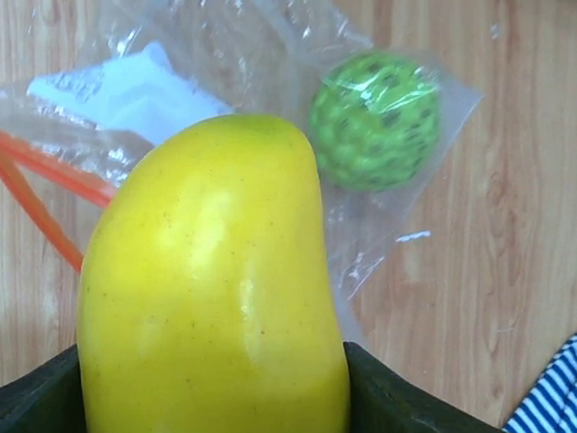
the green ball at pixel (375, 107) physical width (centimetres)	7
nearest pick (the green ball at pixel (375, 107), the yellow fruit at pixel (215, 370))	yellow fruit
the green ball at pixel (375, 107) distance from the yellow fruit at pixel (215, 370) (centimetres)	21
